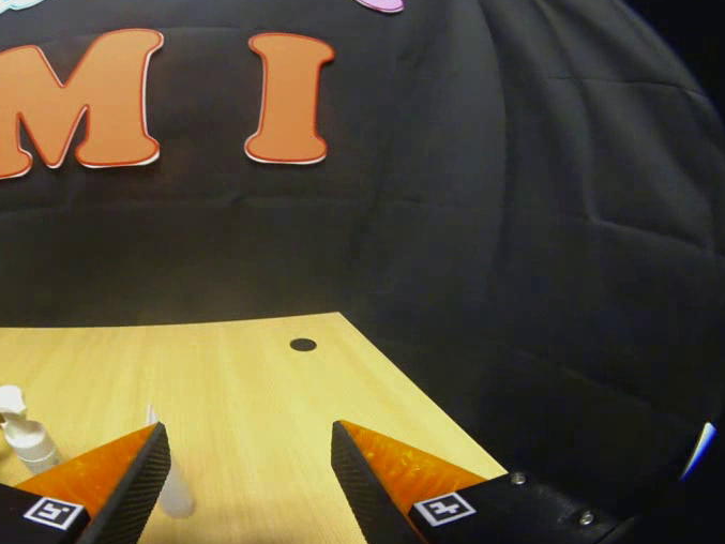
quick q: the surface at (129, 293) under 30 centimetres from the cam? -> Nope
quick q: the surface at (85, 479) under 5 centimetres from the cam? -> Nope
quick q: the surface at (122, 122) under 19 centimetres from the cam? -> Nope
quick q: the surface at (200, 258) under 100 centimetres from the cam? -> Yep
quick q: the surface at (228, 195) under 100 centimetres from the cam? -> Yep
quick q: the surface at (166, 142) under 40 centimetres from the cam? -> Nope
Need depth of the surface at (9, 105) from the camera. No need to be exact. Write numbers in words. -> Twenty-nine centimetres
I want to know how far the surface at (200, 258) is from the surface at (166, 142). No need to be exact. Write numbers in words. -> Twenty-seven centimetres
